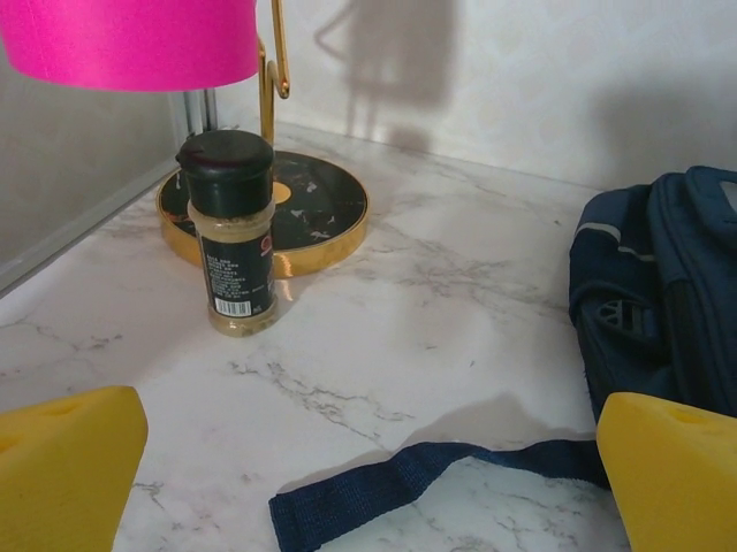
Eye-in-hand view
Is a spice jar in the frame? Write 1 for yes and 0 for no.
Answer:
1
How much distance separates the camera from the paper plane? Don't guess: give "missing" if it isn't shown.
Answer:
missing
